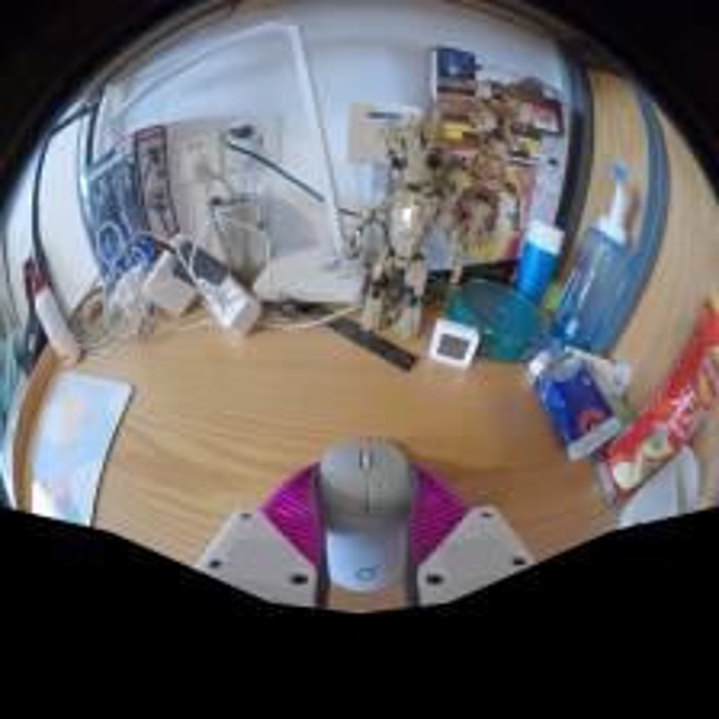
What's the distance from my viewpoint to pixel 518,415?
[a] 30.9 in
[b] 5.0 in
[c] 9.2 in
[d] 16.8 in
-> c
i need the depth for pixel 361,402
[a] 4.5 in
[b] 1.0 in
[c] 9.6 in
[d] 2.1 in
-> c
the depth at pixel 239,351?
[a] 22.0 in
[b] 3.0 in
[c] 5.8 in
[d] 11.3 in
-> d
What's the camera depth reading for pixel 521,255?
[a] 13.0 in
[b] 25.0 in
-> a
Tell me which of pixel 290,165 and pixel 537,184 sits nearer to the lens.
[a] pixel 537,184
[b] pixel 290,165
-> a
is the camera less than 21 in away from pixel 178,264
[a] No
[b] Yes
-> b
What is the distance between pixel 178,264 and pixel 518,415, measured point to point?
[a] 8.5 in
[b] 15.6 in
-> b
